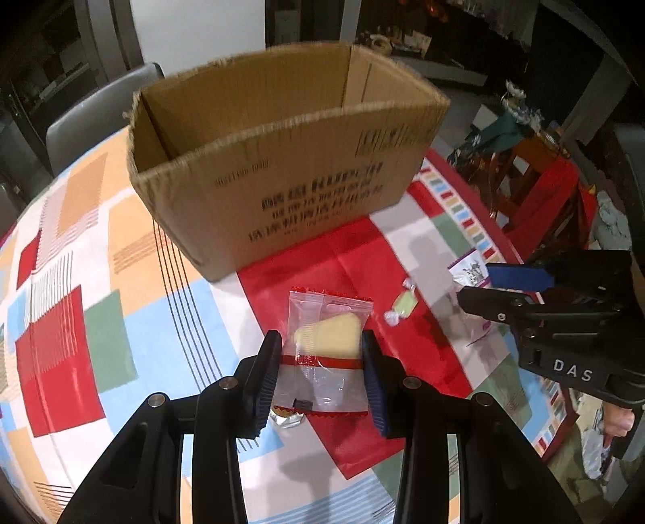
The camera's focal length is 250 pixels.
the point at (x=240, y=127) observed depth	0.235 m.
sensor-to-point at (x=190, y=236) distance	0.149 m.
distance camera to the point at (x=150, y=312)	0.212 m.
